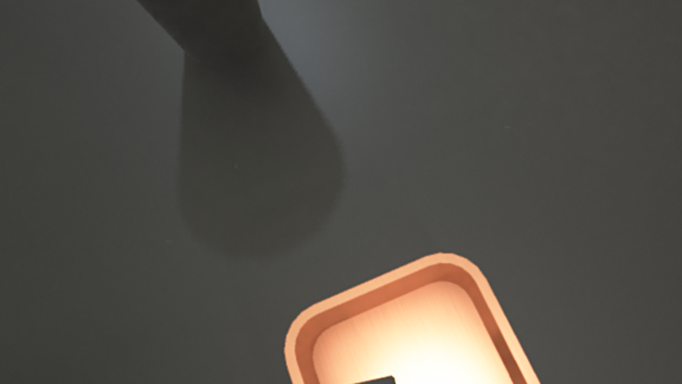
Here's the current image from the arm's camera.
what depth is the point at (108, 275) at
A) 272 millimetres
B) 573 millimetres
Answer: A
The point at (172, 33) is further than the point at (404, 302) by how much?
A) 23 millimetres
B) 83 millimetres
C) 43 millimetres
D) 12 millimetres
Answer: C
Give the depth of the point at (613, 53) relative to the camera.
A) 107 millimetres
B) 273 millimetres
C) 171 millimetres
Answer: B
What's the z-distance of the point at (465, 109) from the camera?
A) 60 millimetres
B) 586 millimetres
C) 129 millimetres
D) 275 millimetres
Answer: D
